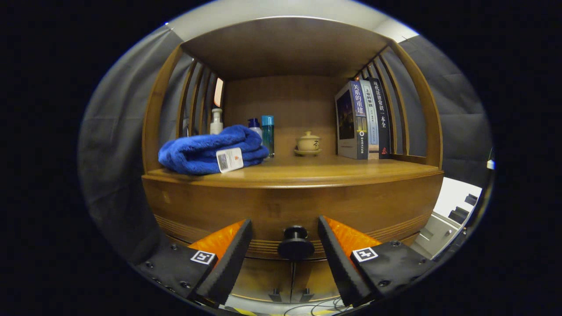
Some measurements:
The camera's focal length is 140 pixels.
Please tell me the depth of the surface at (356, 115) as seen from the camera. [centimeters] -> Approximately 32.9 cm.
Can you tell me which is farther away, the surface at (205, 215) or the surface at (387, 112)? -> The surface at (387, 112).
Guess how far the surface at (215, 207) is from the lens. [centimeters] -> Approximately 16.9 cm.
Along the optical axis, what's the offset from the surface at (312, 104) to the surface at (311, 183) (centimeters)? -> Approximately -36.7 cm.
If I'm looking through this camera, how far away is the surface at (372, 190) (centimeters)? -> Approximately 15.9 cm.
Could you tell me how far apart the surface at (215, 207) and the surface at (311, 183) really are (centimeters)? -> Approximately 13.0 cm.
